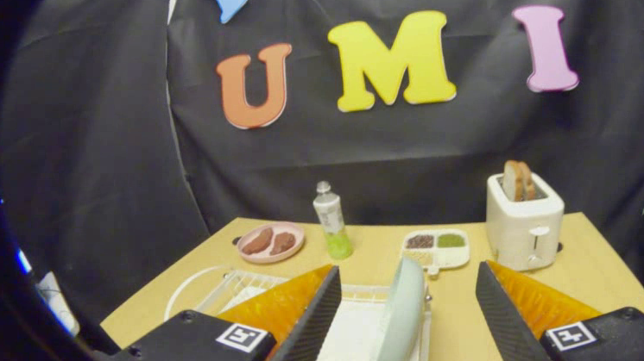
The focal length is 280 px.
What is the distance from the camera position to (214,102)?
3.011ft

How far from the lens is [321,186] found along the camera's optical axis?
635 millimetres

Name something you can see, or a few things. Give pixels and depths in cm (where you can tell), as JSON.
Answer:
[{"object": "white divided tray", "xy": [437, 249], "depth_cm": 57.4}, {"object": "pink dish", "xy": [270, 243], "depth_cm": 76.1}, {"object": "white toaster", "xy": [524, 221], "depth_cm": 38.4}, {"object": "white dish rack", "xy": [361, 351], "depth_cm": 35.0}, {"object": "pale green plate", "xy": [398, 320]}]

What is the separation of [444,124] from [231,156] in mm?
716

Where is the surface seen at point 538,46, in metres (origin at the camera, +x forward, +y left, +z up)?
(0.473, -0.530, 0.408)

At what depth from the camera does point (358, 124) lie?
75.8 cm

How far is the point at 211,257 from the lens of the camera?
2.443ft

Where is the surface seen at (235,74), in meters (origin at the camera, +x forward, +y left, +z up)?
(0.851, 0.321, 0.389)

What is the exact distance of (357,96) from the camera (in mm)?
731

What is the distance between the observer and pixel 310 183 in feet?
2.905

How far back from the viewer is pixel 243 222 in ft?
3.210

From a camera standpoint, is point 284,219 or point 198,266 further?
point 284,219

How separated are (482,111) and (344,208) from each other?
0.525 metres

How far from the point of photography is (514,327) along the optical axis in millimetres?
67

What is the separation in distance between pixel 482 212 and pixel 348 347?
1.943 ft

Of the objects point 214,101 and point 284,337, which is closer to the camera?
point 284,337

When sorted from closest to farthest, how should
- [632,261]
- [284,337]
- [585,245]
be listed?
[284,337], [585,245], [632,261]

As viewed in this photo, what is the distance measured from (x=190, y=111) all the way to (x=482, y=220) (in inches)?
43.53
